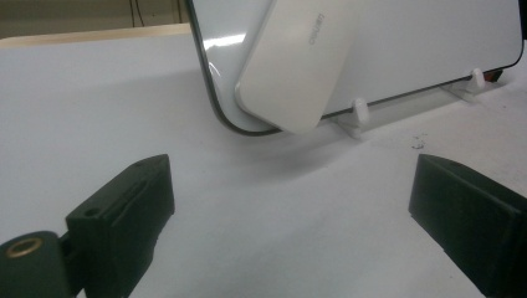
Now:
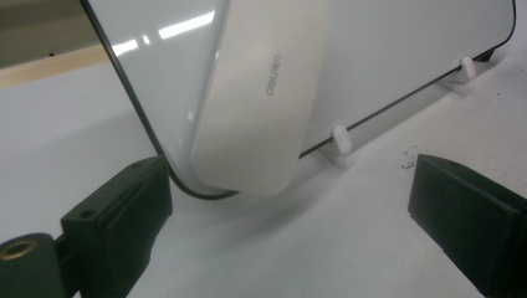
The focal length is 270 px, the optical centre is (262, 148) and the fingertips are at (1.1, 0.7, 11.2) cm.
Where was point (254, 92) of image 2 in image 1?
[298, 39]
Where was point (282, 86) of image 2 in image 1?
[322, 38]
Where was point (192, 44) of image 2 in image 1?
out of view
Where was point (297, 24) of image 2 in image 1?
out of view
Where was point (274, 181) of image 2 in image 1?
[302, 119]
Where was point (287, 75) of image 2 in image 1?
[327, 30]
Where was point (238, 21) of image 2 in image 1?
out of view
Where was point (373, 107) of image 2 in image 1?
[391, 91]
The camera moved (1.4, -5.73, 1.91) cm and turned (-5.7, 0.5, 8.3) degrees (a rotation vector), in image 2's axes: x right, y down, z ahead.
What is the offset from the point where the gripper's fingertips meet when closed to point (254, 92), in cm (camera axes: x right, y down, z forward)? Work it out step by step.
Same point in image 1: (298, 39)
Lens distortion: small
Corrected for the turn = (298, 39) rotated by (5.7, -0.5, -8.3) degrees = (278, 2)
Parallax in y = 2 - 92 = -90 px
Pixels from centre = 2 - 148 = -146 px
Depth = (focal length * move down - pixels from centre * move ahead) / parallax = (270 * (-5.73) - (-146) * 1.91) / (-90) = (-1547.1 - (-278.86)) / (-90) = -1268.24 / (-90) = 14.1 cm
Right of the camera = (x - centre x) * depth / focal length = (254 - 262) * 14.1 / 270 = -0.4 cm
Down from the camera = (y - centre y) * depth / focal length = (92 - 148) * 14.1 / 270 = -2.9 cm
Offset = (right, down, depth) - fingertips = (-0.4, -2.9, 14.1) - (1.1, 0.7, 11.2) = (-1.5, -3.6, 2.9) cm
Is that point where the fingertips would close? no
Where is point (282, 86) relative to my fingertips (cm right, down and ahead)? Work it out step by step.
Same point in image 1: (322, 38)
Lens distortion: small
Corrected for the turn = (322, 38) rotated by (5.7, -0.5, -8.3) degrees = (303, -2)
Parallax in y = -2 - 86 = -88 px
Pixels from centre = -2 - 148 = -150 px
Depth = (focal length * move down - pixels from centre * move ahead) / parallax = (270 * (-5.73) - (-150) * 1.91) / (-88) = (-1547.1 - (-286.5)) / (-88) = -1260.6 / (-88) = 14.3 cm
Right of the camera = (x - centre x) * depth / focal length = (282 - 262) * 14.3 / 270 = 1.1 cm
Down from the camera = (y - centre y) * depth / focal length = (86 - 148) * 14.3 / 270 = -3.3 cm
Offset = (right, down, depth) - fingertips = (1.1, -3.3, 14.3) - (1.1, 0.7, 11.2) = (0.0, -4.0, 3.1) cm
Is that point where the fingertips would close? no
